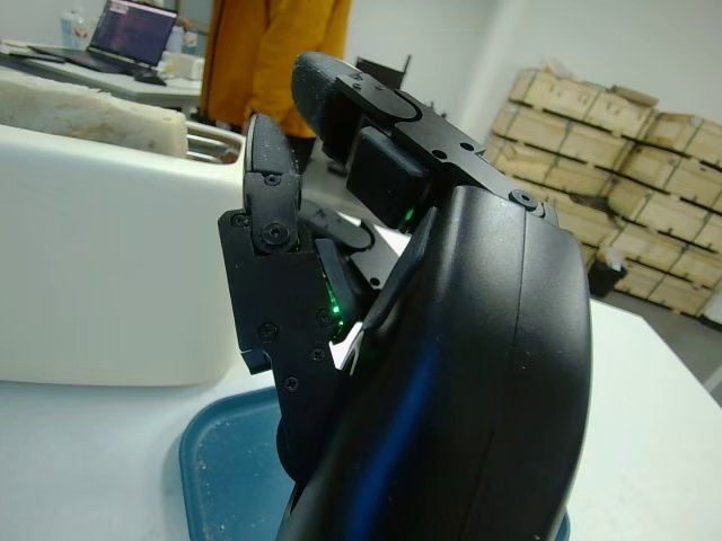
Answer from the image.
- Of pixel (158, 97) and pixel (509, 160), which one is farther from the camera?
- pixel (509, 160)
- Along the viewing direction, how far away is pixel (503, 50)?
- approximately 10.2 feet
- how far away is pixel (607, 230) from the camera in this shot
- approximately 9.4 feet
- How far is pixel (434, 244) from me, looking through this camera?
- approximately 0.2 feet
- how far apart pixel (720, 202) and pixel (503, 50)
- approximately 7.2 feet
